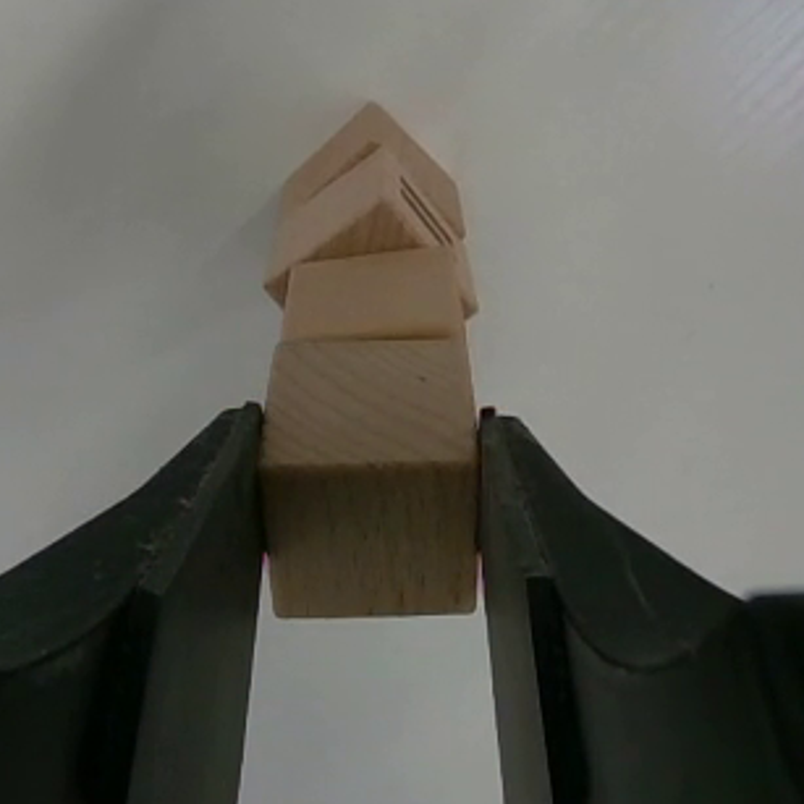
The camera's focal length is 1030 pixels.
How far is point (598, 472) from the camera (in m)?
0.285
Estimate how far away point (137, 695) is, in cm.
7.6
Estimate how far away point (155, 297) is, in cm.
25.5
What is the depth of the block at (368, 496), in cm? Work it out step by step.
Real size ≈ 3.8 cm
Opposite edges: (366, 340), (371, 612)
Size in pixels = √((371 − 366)² + (612 − 340)²) = 272 px
Distance from the camera = focal length × real size ÷ size in pixels = 1030 × 3.8 ÷ 272 = 14.4 cm
